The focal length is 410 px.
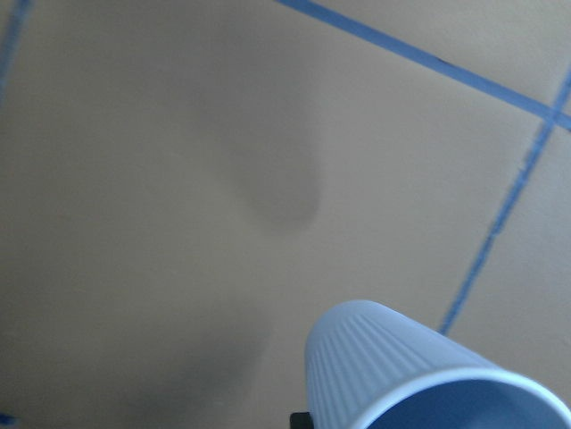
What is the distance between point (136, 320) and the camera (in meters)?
0.334

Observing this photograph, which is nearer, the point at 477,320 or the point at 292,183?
the point at 292,183

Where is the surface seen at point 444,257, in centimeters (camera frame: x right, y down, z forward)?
(12.8, 3.3, 33.5)

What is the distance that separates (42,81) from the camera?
302 mm

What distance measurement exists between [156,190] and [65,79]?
0.337 ft

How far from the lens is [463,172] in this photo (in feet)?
1.064

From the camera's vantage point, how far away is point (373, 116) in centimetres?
31.5

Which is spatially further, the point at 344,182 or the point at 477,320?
the point at 477,320

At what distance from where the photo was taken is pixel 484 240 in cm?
33.4

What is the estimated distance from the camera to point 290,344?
342 mm

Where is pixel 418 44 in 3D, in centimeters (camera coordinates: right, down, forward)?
(9.9, -12.8, 30.7)

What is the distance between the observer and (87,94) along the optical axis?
30.4 centimetres

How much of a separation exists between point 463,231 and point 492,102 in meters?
0.101

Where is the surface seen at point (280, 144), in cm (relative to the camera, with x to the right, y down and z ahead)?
(-0.4, -5.5, 31.6)

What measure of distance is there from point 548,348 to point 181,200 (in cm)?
32.9

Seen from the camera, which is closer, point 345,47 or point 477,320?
point 345,47

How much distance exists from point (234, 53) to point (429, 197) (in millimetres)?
185

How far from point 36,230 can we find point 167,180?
0.357 feet

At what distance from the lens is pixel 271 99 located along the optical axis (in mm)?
310

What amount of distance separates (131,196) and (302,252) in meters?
0.139

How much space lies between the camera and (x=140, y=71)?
11.93 inches
